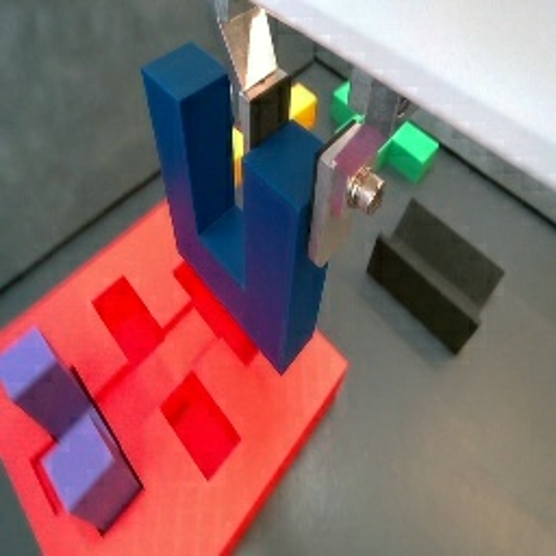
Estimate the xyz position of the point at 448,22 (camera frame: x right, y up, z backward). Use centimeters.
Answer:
(3.3, 3.6, -6.2)

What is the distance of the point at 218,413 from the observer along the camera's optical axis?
0.947ft

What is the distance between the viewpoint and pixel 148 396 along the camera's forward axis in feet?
0.929

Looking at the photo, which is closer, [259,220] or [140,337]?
[259,220]

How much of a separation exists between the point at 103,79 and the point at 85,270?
0.202 m

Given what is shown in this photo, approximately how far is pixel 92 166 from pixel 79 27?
121 millimetres

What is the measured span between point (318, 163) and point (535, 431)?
1.152ft

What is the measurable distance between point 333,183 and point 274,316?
7.6cm

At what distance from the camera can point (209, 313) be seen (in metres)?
0.349

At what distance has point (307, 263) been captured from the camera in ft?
0.509

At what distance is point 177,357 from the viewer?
30.0 centimetres

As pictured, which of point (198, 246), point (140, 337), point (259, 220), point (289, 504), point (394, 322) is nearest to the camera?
point (259, 220)

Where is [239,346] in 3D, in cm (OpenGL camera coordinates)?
(-3.0, -4.8, -32.8)

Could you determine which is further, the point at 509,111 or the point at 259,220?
the point at 259,220

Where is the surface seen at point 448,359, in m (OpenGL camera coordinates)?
(0.189, -0.063, -0.361)

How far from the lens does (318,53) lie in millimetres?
607

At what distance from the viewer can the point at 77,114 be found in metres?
0.400

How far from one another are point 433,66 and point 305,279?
102mm

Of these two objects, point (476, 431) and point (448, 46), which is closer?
point (448, 46)

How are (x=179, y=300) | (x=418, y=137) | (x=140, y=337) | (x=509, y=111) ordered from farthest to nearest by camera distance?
(x=418, y=137) → (x=140, y=337) → (x=179, y=300) → (x=509, y=111)

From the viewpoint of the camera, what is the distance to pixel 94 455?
200 mm

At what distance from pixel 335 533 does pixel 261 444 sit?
0.302 feet

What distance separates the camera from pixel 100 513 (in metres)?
0.217
